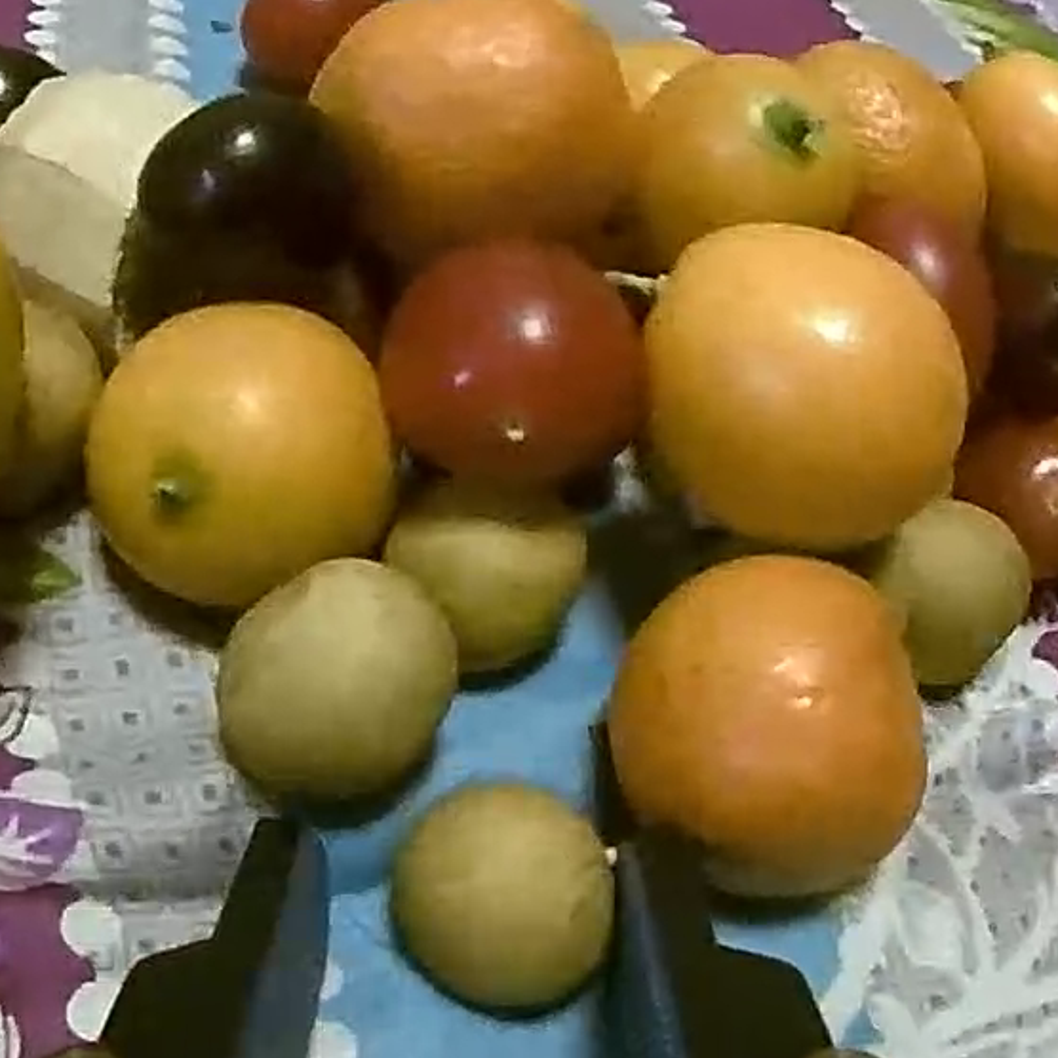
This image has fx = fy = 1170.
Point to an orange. (771, 725)
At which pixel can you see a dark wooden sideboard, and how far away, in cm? Not in frame.
